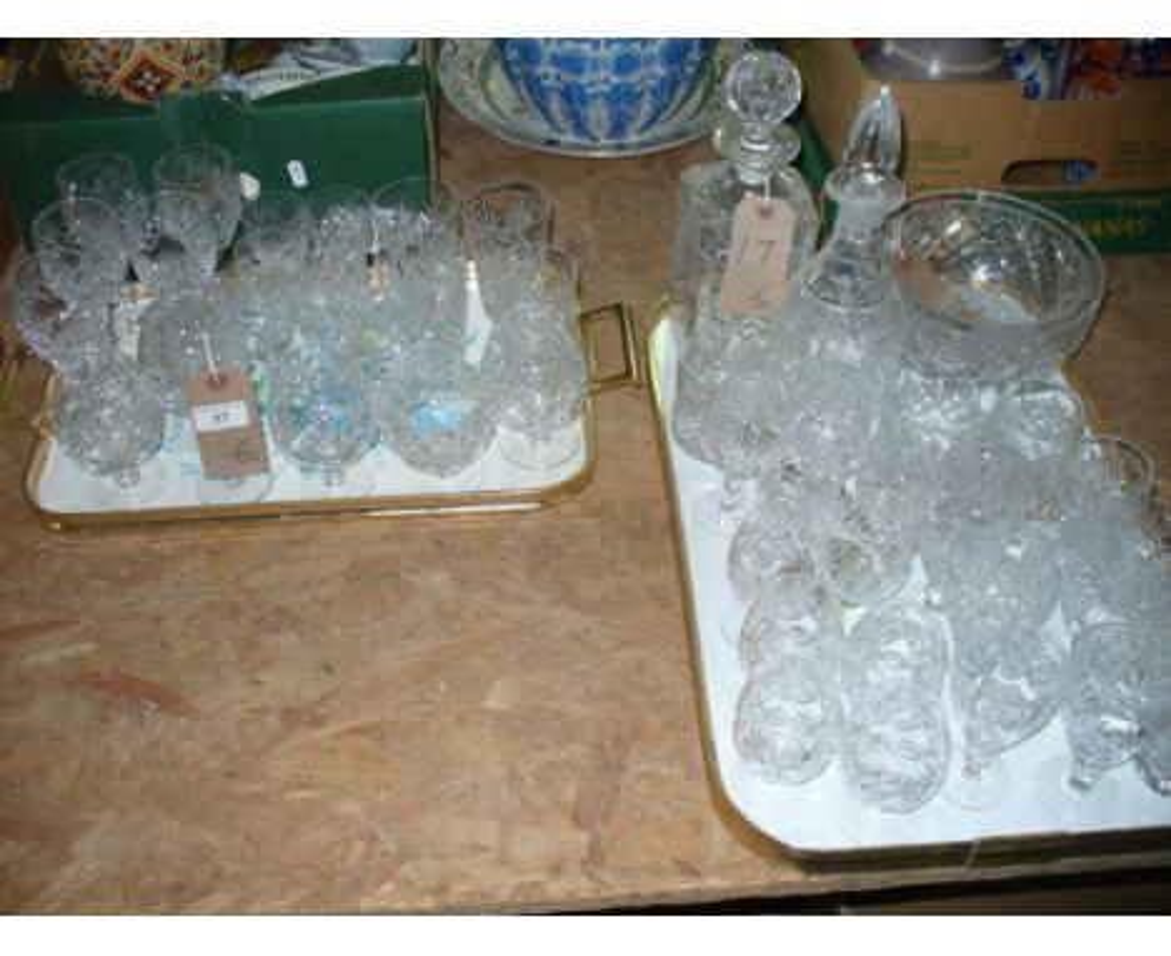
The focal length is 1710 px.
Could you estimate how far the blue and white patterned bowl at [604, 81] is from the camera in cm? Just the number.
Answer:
134.3
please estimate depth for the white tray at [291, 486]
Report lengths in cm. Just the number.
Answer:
116.4
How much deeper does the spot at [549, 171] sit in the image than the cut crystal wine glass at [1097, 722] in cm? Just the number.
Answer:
40.0
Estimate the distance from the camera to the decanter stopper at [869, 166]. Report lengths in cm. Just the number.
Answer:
110.4
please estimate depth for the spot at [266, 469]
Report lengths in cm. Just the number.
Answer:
115.8
